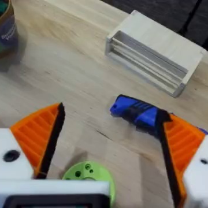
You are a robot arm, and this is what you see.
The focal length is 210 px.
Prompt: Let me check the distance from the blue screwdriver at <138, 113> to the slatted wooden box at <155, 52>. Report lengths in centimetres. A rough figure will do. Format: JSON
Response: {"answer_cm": 13}

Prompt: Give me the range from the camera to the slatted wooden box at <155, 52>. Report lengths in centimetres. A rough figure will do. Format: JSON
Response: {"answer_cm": 43}

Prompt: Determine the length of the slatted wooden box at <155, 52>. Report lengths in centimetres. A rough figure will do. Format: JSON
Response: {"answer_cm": 18}

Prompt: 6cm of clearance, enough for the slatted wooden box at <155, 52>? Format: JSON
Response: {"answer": false}

